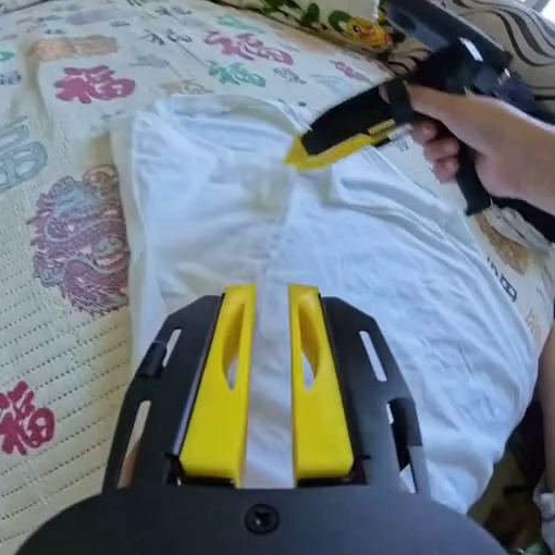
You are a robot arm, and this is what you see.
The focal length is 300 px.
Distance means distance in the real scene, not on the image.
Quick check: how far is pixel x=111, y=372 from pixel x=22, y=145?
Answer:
Looks like 13.2 in.
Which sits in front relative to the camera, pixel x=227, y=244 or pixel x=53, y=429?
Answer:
Looks like pixel x=53, y=429.
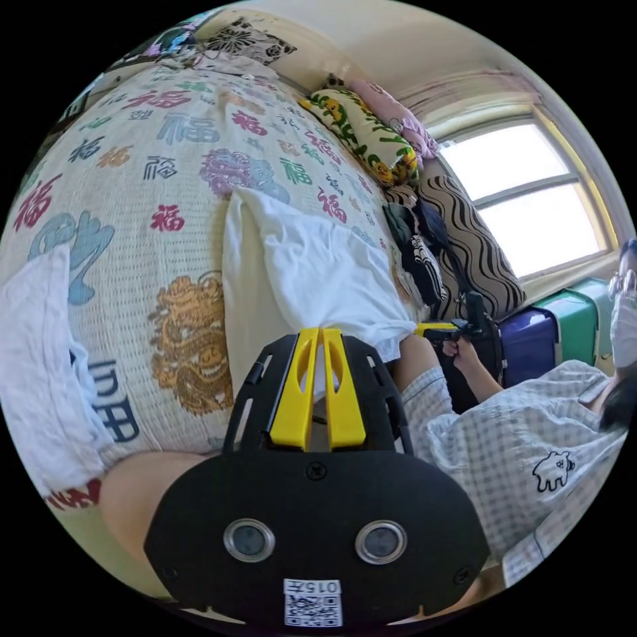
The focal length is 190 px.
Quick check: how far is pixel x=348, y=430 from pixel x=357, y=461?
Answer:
Looks like 0.6 in.
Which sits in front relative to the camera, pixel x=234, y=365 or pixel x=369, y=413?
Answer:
Looks like pixel x=369, y=413.
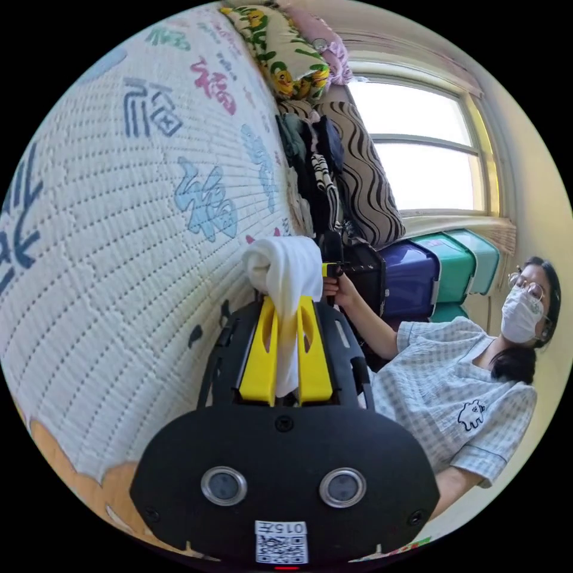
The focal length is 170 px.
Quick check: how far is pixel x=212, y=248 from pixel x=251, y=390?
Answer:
Looks like 5.8 in.
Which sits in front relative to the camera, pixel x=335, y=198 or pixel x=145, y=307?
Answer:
Looks like pixel x=145, y=307.
